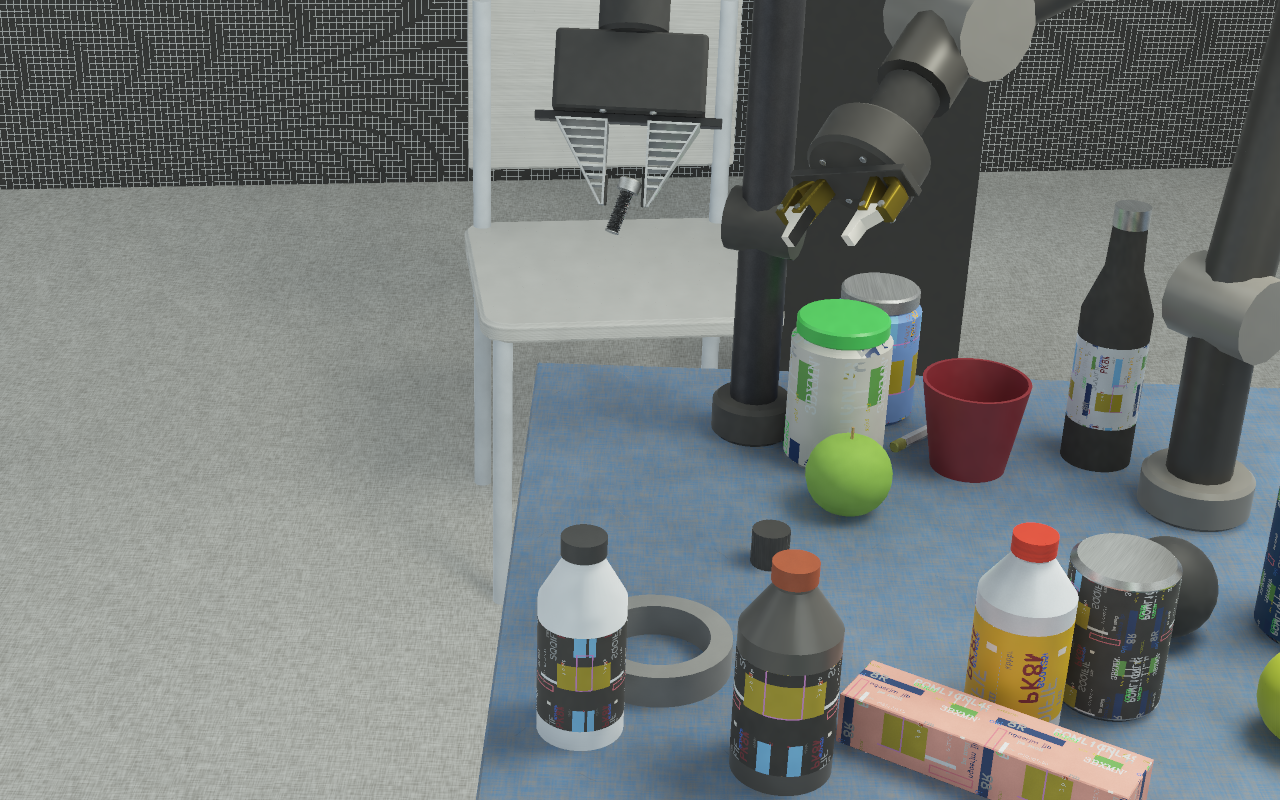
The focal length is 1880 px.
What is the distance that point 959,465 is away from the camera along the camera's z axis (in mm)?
1581

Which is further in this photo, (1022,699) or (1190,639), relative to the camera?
(1190,639)

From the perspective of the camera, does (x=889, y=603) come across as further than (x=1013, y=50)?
Yes

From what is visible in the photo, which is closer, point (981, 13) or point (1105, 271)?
point (981, 13)

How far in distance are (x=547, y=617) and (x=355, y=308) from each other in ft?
8.881

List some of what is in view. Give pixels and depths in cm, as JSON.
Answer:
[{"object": "cap", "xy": [768, 542], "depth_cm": 143.5}]

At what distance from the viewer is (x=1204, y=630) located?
139.0 cm

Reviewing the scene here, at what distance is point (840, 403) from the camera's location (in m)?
1.556

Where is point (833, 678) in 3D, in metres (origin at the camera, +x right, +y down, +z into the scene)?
(0.121, 0.173, 1.171)

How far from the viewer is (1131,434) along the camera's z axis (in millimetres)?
1611

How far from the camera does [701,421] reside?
167.7 cm

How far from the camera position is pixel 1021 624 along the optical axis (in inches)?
47.77

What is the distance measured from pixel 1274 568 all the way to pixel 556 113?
0.611 meters

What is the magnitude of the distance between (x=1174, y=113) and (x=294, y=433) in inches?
101.15

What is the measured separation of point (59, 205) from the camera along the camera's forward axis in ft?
14.167

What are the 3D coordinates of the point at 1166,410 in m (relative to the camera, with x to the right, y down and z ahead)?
(0.485, 0.010, 1.731)

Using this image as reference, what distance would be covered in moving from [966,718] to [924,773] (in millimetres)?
46

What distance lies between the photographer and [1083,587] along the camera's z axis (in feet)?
4.104
